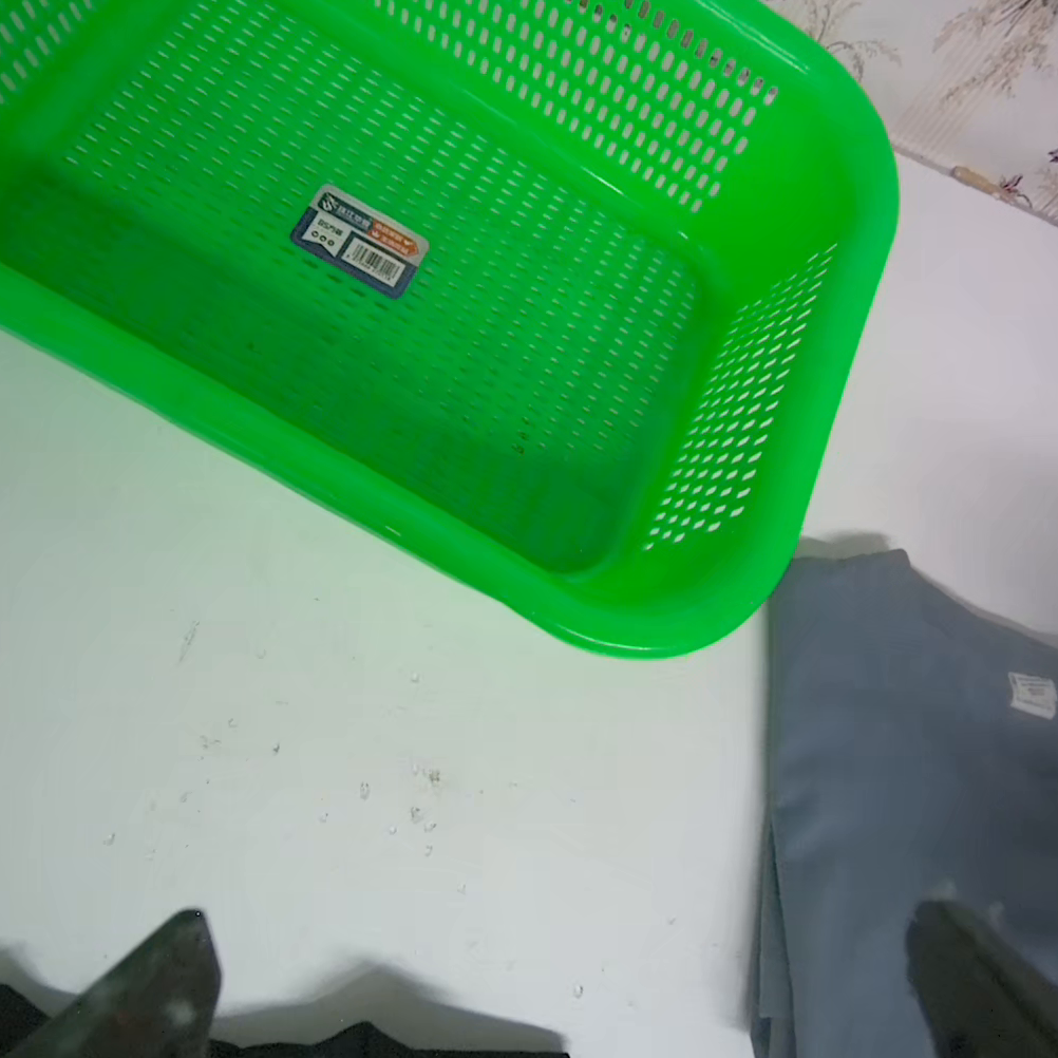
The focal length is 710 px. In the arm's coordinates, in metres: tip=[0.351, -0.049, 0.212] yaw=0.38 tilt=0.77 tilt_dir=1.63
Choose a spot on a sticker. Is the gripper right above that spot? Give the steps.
Sticker: at (347, 234)
Spot straight below the gripper: (424, 805)
Offset right in the image ~ -0.047 m
Offset up in the image ~ 0.234 m
Image right, in the arm's axes = (cos(yaw), sin(yaw)) = (cos(0.38), sin(0.38)) = (0.929, 0.371)
Image up, in the arm's axes = (-sin(yaw), cos(yaw)) = (-0.371, 0.929)
Move = offset right * image right + offset up * image up = -0.047 * (0.929, 0.371) + 0.234 * (-0.371, 0.929) = (-0.130, 0.200) m
Target = tip + move = (0.351, -0.049) + (-0.130, 0.200) = (0.221, 0.151) m
Distance to move = sqrt((-0.130)**2 + 0.200**2) = 0.239 m
Lined up (within 0.02 m)? 0.239 >= 0.02, so no
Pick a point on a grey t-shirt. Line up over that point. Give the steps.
Grey t-shirt: at (996, 771)
Spot straight below the gripper: (424, 805)
Offset right in the image ~ 0.267 m
Offset up in the image ~ 0.008 m
Image right, in the arm's axes = (cos(yaw), sin(yaw)) = (cos(0.38), sin(0.38)) = (0.929, 0.371)
Image up, in the arm's axes = (-sin(yaw), cos(yaw)) = (-0.371, 0.929)
Move = offset right * image right + offset up * image up = 0.267 * (0.929, 0.371) + 0.008 * (-0.371, 0.929) = (0.245, 0.106) m
Target = tip + move = (0.351, -0.049) + (0.245, 0.106) = (0.596, 0.057) m
Distance to move = sqrt(0.245**2 + 0.106**2) = 0.267 m
Lined up before the move (within 0.02 m)? 0.267 >= 0.02, so no
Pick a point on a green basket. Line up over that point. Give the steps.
Green basket: at (151, 129)
Spot straight below the gripper: (424, 805)
Offset right in the image ~ -0.133 m
Offset up in the image ~ 0.271 m
Image right, in the arm's axes = (cos(yaw), sin(yaw)) = (cos(0.38), sin(0.38)) = (0.929, 0.371)
Image up, in the arm's axes = (-sin(yaw), cos(yaw)) = (-0.371, 0.929)
Move = offset right * image right + offset up * image up = -0.133 * (0.929, 0.371) + 0.271 * (-0.371, 0.929) = (-0.224, 0.202) m
Target = tip + move = (0.351, -0.049) + (-0.224, 0.202) = (0.127, 0.153) m
Distance to move = sqrt((-0.224)**2 + 0.202**2) = 0.302 m
Lined up before the move (within 0.02 m)? 0.302 >= 0.02, so no
